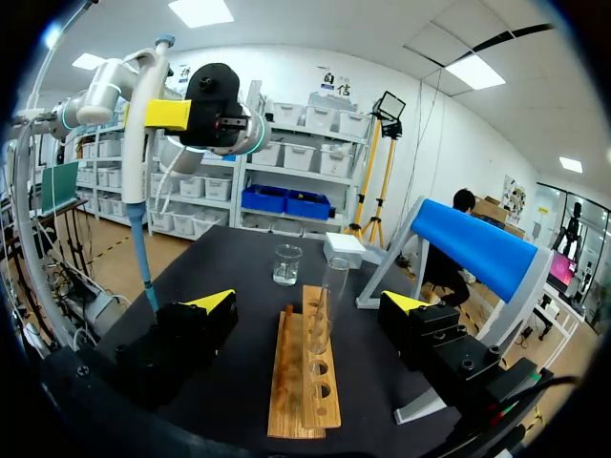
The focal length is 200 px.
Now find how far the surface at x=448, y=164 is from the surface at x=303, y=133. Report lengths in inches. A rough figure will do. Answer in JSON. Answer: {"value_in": 84}
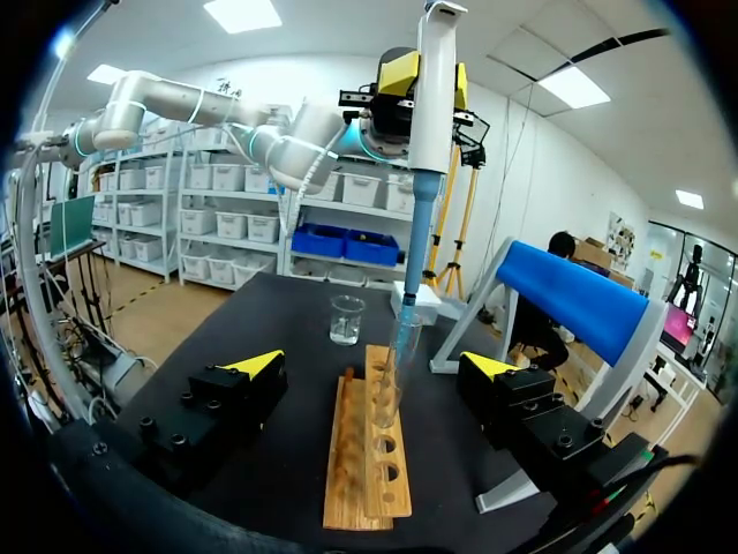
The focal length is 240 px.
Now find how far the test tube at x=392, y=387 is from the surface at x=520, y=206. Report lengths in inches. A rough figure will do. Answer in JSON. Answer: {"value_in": 114}
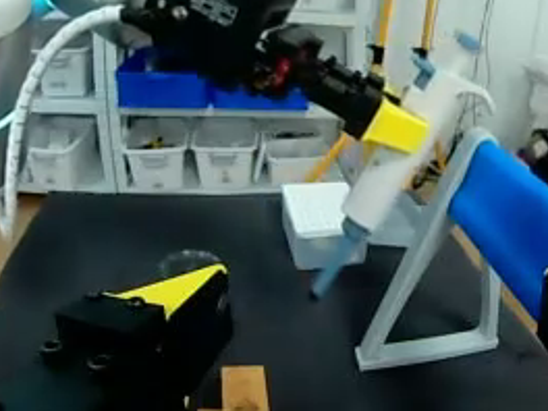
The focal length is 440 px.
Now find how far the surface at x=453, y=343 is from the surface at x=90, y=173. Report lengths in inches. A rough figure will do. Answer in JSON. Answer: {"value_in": 80}
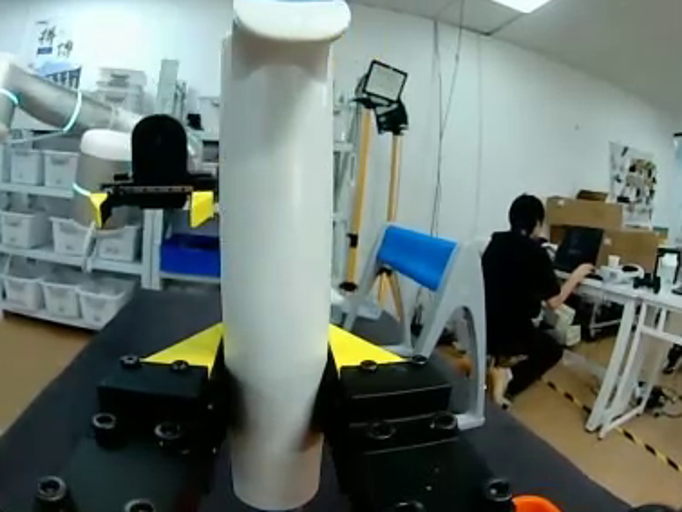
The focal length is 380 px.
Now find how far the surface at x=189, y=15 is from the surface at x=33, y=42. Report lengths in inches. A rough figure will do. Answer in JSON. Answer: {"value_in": 55}
